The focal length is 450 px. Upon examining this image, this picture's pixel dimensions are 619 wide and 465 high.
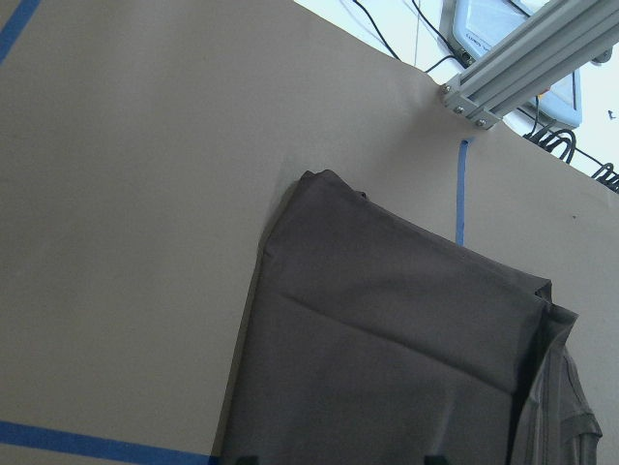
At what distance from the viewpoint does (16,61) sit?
29.3cm

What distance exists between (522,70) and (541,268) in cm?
20.7

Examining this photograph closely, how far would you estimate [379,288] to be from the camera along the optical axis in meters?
0.374

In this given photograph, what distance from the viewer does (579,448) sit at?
42.3cm

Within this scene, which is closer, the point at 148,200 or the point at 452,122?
the point at 148,200

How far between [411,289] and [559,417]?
198 mm

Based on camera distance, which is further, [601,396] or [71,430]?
[601,396]

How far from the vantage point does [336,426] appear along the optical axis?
0.316 m

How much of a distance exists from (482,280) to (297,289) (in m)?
0.203

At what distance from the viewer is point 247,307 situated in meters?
0.314

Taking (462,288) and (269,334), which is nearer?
(269,334)

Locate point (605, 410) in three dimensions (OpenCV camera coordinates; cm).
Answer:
(30.7, 18.1, 46.3)

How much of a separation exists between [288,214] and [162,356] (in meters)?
0.140

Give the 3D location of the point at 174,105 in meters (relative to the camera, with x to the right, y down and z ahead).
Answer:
(-0.102, -0.097, 0.338)

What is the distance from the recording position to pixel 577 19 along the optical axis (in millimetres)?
378

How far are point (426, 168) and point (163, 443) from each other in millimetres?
333

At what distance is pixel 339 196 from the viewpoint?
0.384 meters

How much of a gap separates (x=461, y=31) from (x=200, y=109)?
0.533 m

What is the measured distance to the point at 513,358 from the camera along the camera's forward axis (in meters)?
0.421

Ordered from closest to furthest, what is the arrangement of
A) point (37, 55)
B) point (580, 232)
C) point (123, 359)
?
point (123, 359)
point (37, 55)
point (580, 232)

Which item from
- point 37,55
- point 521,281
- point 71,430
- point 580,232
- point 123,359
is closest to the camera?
point 71,430

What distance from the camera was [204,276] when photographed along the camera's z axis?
306mm

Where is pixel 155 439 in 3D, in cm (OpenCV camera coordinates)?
(-9.0, 11.9, 26.1)
